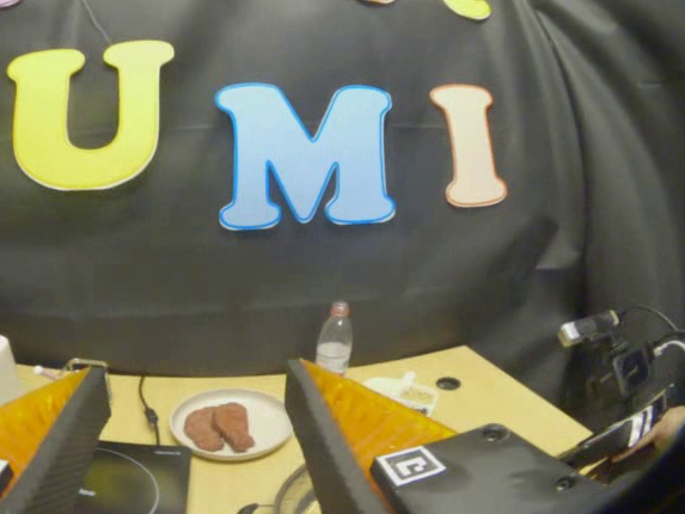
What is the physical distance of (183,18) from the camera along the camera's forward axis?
22.52 inches

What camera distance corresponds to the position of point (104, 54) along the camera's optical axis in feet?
1.717

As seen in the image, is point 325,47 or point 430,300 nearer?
point 325,47

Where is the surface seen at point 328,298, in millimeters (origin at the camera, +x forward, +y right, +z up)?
(824, -27, -99)

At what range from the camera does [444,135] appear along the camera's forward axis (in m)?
0.826

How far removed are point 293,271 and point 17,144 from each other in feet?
2.088

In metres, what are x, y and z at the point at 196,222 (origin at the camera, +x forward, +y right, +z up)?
(0.682, -0.275, 0.072)

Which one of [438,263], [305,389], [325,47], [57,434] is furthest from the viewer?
[438,263]

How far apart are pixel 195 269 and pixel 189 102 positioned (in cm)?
37.2

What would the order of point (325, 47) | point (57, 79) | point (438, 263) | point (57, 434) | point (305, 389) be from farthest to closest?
point (438, 263), point (325, 47), point (57, 79), point (305, 389), point (57, 434)

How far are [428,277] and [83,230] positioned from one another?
0.749 m

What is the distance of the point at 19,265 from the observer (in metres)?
0.560

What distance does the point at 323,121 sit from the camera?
720 millimetres

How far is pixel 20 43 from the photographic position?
44.3cm

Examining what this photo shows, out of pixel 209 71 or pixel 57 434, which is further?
pixel 209 71

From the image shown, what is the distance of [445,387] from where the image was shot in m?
0.759

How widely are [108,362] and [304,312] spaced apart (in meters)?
0.448

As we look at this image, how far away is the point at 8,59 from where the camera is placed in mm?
440

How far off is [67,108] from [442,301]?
95.5cm

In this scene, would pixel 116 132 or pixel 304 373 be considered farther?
pixel 116 132

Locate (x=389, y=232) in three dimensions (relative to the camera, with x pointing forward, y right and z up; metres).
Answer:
(0.826, 0.102, 0.056)

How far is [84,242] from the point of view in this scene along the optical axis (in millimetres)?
603

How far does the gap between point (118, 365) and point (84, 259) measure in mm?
289
